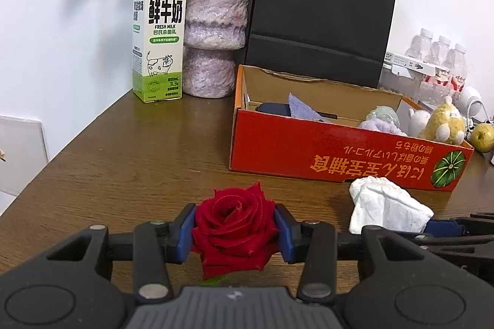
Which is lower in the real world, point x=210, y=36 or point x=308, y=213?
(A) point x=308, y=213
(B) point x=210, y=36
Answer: (A) point x=308, y=213
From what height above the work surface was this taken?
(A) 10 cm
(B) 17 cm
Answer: (B) 17 cm
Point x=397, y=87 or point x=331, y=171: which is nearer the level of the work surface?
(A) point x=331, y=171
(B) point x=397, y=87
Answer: (A) point x=331, y=171
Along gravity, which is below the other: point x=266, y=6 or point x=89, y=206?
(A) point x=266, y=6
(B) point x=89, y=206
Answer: (B) point x=89, y=206
